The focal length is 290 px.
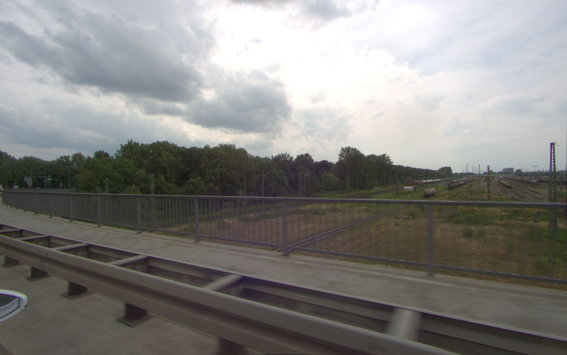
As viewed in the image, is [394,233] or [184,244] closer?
[184,244]

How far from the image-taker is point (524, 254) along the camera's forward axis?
36003mm

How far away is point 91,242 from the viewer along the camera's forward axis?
264 inches

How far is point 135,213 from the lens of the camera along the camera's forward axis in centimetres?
790

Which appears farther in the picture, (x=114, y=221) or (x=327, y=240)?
(x=327, y=240)

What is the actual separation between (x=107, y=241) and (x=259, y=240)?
136 feet

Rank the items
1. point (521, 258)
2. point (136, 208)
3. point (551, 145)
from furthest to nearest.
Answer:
point (551, 145), point (521, 258), point (136, 208)

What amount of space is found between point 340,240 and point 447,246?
14860 mm

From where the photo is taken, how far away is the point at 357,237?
158 ft

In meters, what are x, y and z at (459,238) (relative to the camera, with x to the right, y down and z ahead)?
(27.70, 8.50, 45.81)

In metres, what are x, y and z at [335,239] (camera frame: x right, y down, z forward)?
(8.17, 8.70, 46.18)

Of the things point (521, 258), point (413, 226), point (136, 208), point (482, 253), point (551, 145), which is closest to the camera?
point (136, 208)

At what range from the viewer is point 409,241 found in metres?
45.0

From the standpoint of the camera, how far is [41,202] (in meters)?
13.0

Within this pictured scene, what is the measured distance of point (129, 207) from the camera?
7.89 meters

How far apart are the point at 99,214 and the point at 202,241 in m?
39.7

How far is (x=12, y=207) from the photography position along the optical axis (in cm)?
1788

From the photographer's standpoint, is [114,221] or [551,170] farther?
[551,170]

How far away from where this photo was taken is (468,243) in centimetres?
4285

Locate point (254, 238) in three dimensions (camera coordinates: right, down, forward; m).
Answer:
(-4.99, 9.05, 49.02)

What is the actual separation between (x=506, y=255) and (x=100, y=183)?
281 feet

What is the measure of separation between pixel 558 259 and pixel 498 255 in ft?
18.0

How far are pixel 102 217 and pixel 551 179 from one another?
2257 inches
